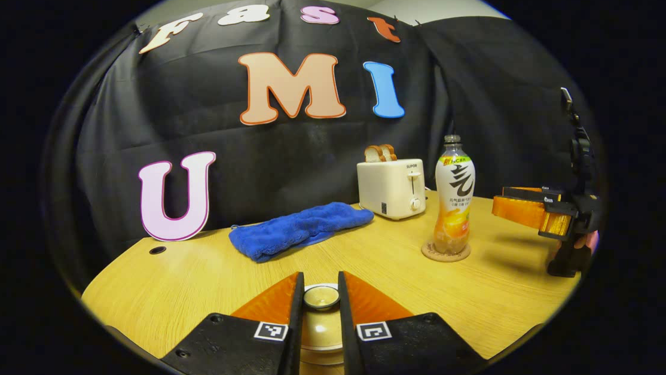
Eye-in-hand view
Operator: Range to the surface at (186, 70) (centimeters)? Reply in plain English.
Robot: The surface at (186, 70) sits about 39.7 cm away.
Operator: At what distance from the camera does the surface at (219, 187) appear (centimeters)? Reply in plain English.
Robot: About 53.5 cm from the camera.
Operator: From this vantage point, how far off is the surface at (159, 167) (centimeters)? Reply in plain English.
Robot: Looks like 42.3 cm.
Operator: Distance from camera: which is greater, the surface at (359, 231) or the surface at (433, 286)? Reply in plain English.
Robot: The more distant is the surface at (359, 231).
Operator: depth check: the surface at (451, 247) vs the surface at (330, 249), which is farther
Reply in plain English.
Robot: the surface at (330, 249)
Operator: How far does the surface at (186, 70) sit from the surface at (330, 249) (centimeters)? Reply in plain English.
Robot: Best guess: 79.2 cm.
